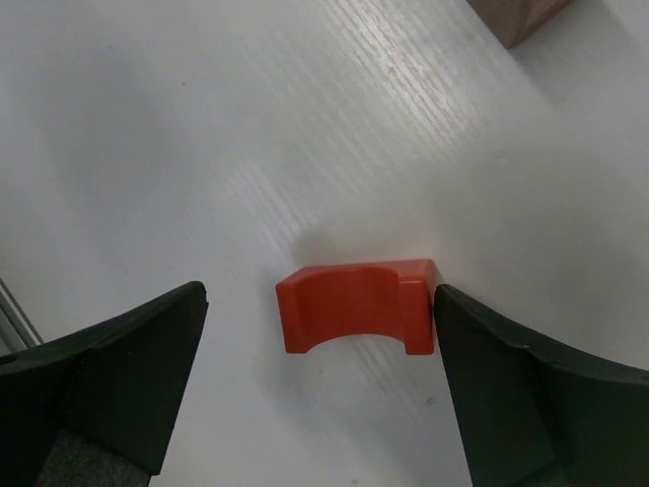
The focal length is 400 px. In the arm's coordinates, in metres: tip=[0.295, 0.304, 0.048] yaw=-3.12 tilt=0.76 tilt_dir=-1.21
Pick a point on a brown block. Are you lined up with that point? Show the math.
Brown block: pixel (512, 19)
Spot straight below the gripper: (328, 283)
Error right in the picture: about 0.062 m
Error up in the picture: about 0.090 m
Picture right, in the arm's axes = (cos(yaw), sin(yaw)) = (cos(-3.12), sin(-3.12)) = (-1.000, -0.022)
Picture up, in the arm's axes = (-sin(yaw), cos(yaw)) = (0.022, -1.000)
Move = error right * picture right + error up * picture up = 0.062 * (-1.000, -0.022) + 0.090 * (0.022, -1.000) = (-0.060, -0.091) m
Target = tip + move = (0.295, 0.304) + (-0.060, -0.091) = (0.235, 0.213) m
Distance to move = sqrt((-0.060)^2 + (-0.091)^2) = 0.109 m
Lined up (within 0.02 m)? 0.109 >= 0.02, so no
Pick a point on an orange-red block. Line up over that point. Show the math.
Orange-red block: pixel (381, 298)
Spot straight below the gripper: (328, 283)
Error right in the picture: about 0.021 m
Error up in the picture: about -0.005 m
Picture right, in the arm's axes = (cos(yaw), sin(yaw)) = (cos(-3.12), sin(-3.12)) = (-1.000, -0.022)
Picture up, in the arm's axes = (-sin(yaw), cos(yaw)) = (0.022, -1.000)
Move = error right * picture right + error up * picture up = 0.021 * (-1.000, -0.022) + (-0.005) * (0.022, -1.000) = (-0.021, 0.005) m
Target = tip + move = (0.295, 0.304) + (-0.021, 0.005) = (0.274, 0.309) m
Distance to move = sqrt((-0.021)^2 + 0.005^2) = 0.022 m
Lined up before the move (within 0.02 m)? 0.022 >= 0.02, so no
